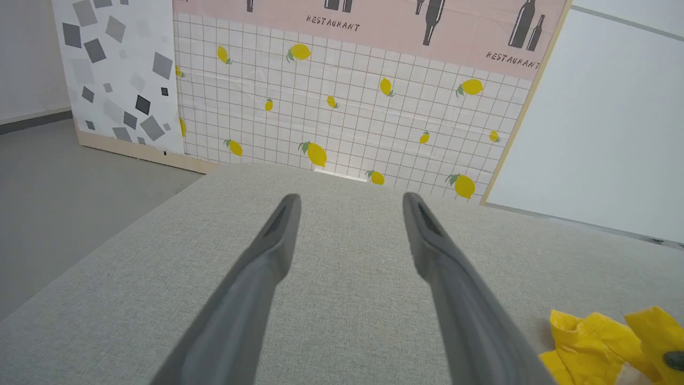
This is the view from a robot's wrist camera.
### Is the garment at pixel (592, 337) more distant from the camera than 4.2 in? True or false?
true

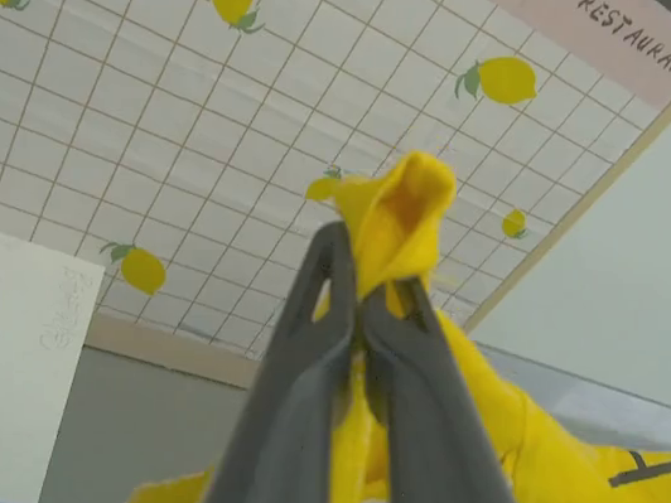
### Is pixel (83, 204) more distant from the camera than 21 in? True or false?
true

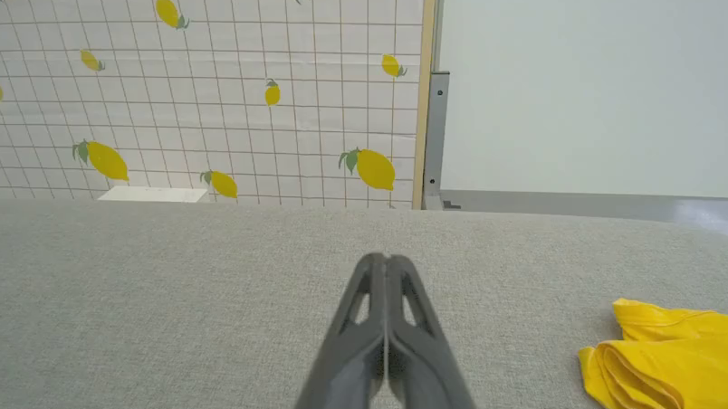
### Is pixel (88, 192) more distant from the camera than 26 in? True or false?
true

